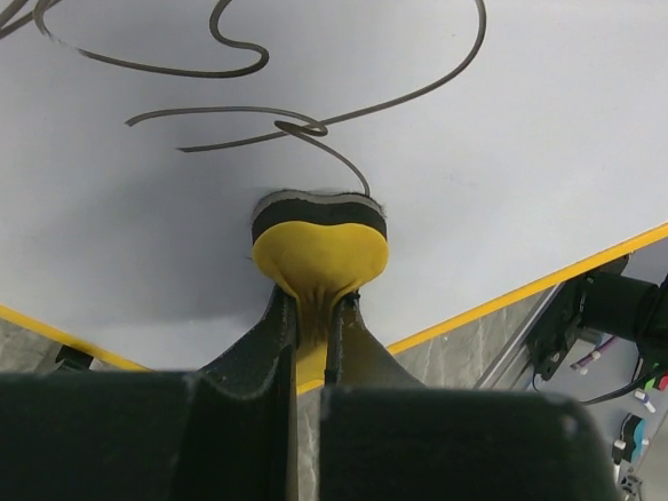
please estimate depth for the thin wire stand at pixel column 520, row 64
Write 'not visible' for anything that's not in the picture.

not visible

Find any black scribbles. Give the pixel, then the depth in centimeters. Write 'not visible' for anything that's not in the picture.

column 263, row 60, 10.1 cm

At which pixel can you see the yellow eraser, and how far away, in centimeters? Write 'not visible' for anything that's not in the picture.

column 319, row 247, 12.3 cm

